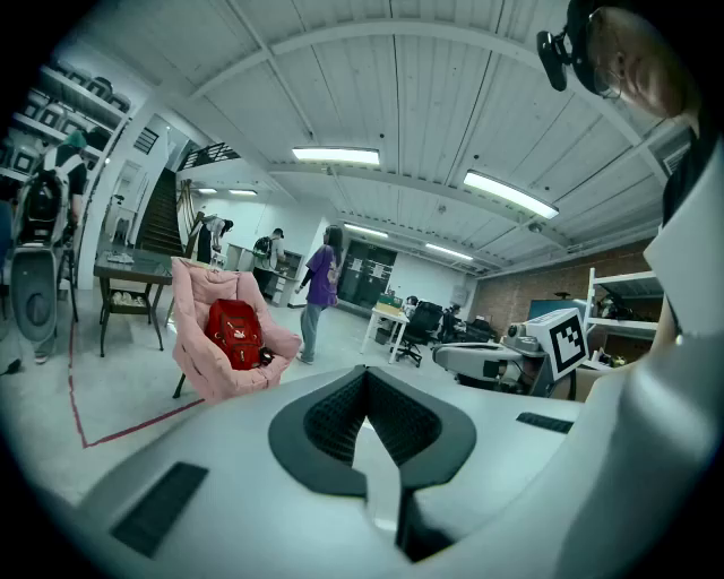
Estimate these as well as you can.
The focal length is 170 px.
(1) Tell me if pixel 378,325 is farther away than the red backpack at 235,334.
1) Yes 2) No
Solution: 1)
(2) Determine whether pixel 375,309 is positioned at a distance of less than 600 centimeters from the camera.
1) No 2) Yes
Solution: 2)
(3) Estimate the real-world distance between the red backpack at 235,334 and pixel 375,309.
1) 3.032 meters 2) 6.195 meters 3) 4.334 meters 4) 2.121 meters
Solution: 4)
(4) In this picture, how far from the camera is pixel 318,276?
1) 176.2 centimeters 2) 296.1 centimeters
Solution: 1)
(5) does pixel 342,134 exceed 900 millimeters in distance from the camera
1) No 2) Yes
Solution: 2)
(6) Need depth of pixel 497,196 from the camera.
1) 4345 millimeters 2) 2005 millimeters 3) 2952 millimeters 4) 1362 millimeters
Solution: 2)
